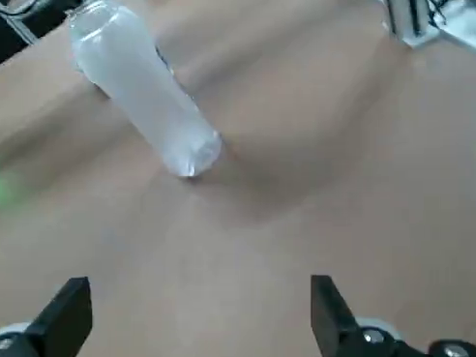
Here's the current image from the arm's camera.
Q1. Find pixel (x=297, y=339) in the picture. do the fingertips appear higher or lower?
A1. higher

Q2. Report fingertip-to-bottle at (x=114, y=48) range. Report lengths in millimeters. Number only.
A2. 298

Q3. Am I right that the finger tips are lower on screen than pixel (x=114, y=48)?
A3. yes

